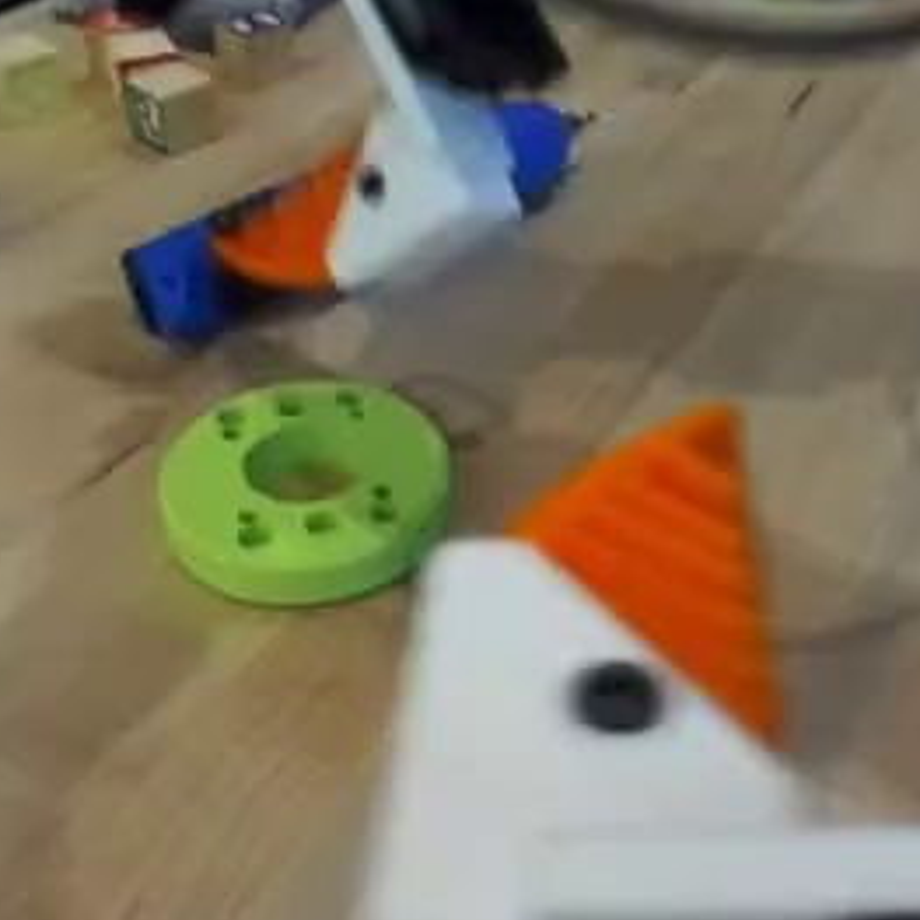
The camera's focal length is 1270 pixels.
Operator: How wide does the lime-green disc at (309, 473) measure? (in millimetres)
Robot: Just about 85 mm.
